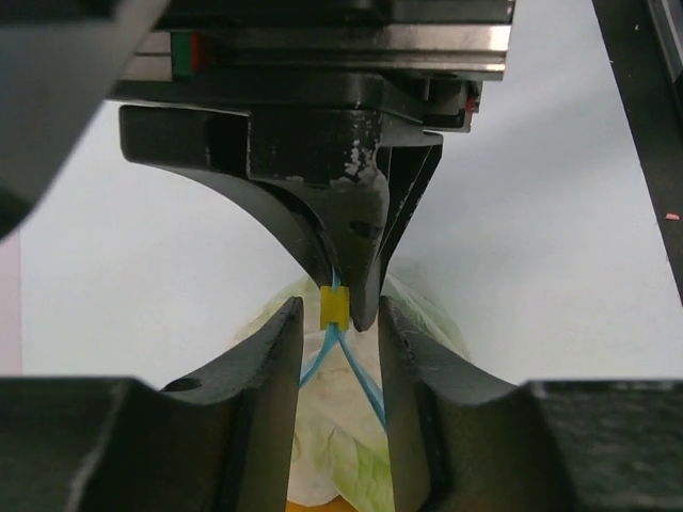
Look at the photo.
Input: I want to know how far the spot at pixel (506, 469) is from the camera. (in inches)
Output: 1.5 inches
Input: Is it the case that the spot at pixel (556, 192) is closer to the camera than the spot at pixel (459, 424)? (Y/N)
Output: N
Input: Distance of the spot at pixel (412, 223) from camera < 9 inches? (Y/N)
Output: N
Input: the camera and the spot at pixel (562, 291) less than 9 inches apart? (Y/N)
Output: N
